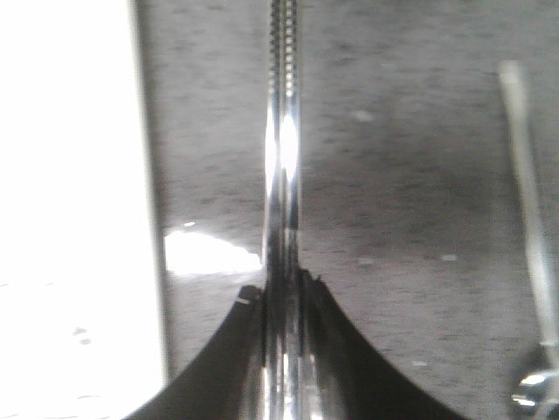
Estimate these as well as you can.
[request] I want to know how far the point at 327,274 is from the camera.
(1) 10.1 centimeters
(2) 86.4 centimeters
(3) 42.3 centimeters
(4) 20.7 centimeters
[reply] (4) 20.7 centimeters
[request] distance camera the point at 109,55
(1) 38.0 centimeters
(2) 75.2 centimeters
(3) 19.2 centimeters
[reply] (3) 19.2 centimeters
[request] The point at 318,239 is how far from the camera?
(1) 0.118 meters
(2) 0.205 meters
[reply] (2) 0.205 meters
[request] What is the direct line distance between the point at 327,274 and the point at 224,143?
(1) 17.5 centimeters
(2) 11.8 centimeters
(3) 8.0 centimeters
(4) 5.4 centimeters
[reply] (3) 8.0 centimeters
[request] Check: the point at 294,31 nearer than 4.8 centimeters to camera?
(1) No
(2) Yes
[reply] (1) No
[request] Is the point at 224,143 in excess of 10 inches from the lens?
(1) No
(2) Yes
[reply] (1) No
